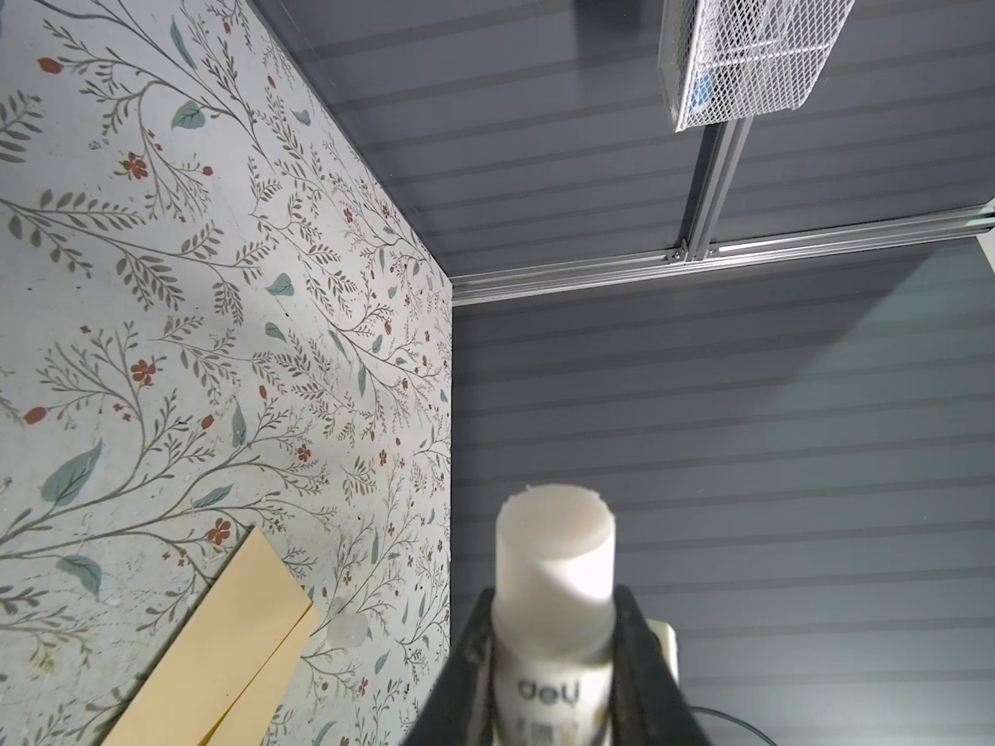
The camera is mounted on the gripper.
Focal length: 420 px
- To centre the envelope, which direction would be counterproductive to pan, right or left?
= right
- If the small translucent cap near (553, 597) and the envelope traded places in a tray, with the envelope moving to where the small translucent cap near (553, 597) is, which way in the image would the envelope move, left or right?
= right
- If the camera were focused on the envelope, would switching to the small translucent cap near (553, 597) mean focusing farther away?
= no
